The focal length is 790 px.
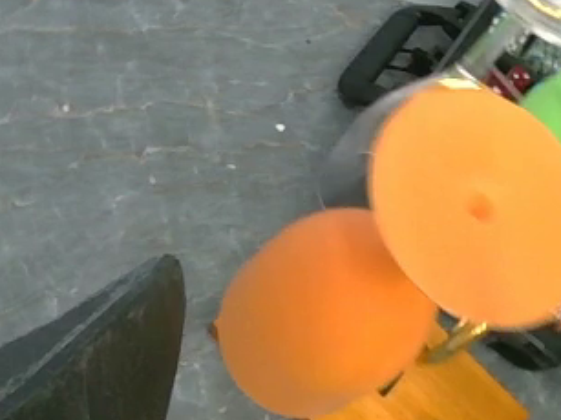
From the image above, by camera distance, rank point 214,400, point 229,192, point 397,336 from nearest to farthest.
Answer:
point 397,336 < point 214,400 < point 229,192

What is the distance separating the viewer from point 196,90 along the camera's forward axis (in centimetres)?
62.0

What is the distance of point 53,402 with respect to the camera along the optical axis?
0.096 meters

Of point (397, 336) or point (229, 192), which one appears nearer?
point (397, 336)

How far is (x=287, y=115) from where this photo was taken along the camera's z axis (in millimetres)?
634

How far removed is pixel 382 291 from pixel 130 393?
172 mm

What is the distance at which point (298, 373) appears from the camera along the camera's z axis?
12.26 inches

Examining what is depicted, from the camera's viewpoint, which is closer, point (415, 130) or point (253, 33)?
point (415, 130)

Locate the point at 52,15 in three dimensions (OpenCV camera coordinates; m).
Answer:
(-0.167, -0.145, 0.611)

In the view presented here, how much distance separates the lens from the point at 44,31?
60.4cm

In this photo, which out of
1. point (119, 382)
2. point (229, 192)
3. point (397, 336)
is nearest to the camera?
point (119, 382)

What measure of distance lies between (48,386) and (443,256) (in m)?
0.142

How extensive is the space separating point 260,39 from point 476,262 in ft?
1.540

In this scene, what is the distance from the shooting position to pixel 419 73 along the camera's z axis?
648 mm

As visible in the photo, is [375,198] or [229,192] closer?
[375,198]

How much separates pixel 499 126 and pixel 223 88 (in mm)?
411

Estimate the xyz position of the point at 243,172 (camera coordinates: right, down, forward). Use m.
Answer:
(-0.025, -0.029, 0.603)

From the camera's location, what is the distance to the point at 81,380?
103 millimetres

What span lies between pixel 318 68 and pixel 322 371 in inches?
15.75

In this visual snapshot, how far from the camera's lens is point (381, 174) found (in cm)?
22.1

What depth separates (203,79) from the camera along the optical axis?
0.626 metres

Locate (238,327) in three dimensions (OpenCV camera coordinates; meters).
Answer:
(-0.016, 0.048, 0.334)

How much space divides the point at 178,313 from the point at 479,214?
4.36 inches
